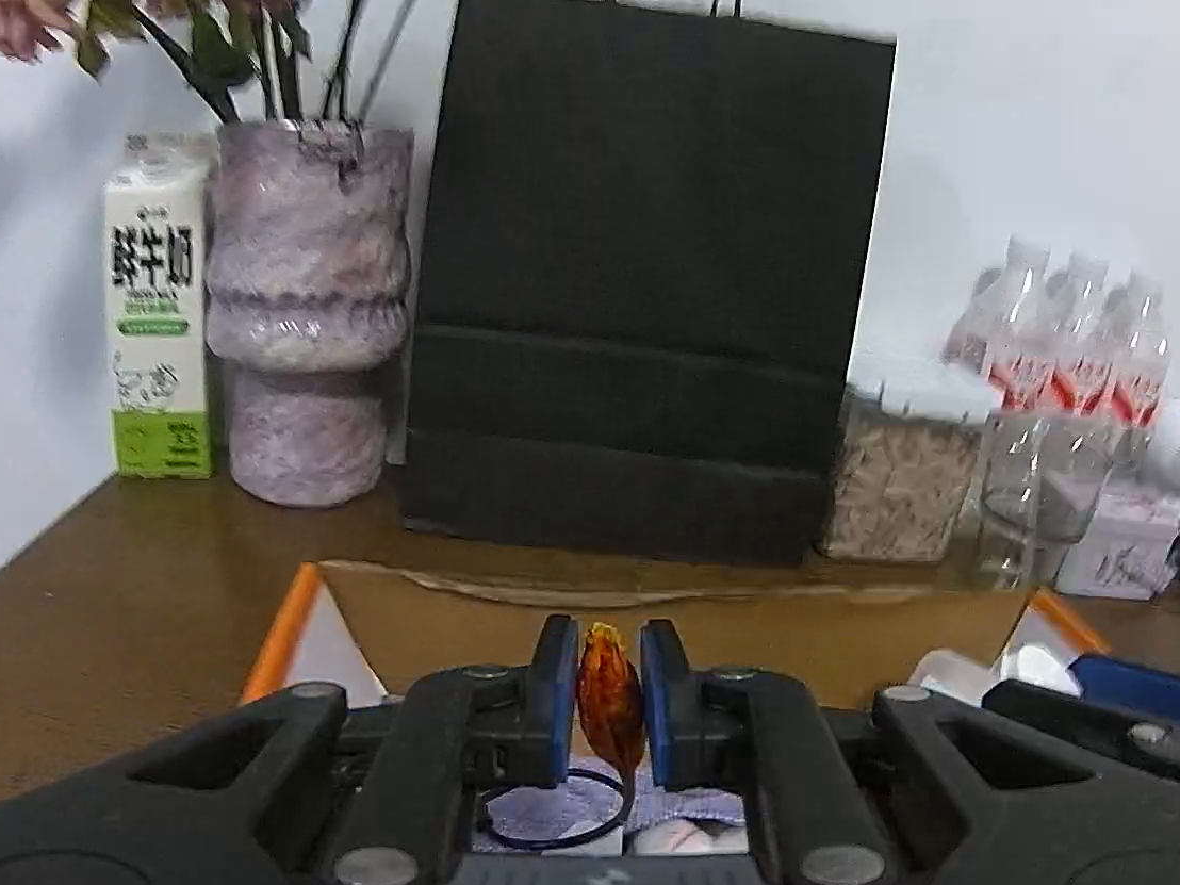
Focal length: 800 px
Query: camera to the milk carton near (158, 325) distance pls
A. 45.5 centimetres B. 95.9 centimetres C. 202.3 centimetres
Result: A
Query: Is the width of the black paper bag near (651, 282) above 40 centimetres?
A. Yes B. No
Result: B
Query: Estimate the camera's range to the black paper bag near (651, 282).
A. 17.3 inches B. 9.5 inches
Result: A
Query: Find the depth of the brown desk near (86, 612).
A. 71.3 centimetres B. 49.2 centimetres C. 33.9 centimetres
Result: C
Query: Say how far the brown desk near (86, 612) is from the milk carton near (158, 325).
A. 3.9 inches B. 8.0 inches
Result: B
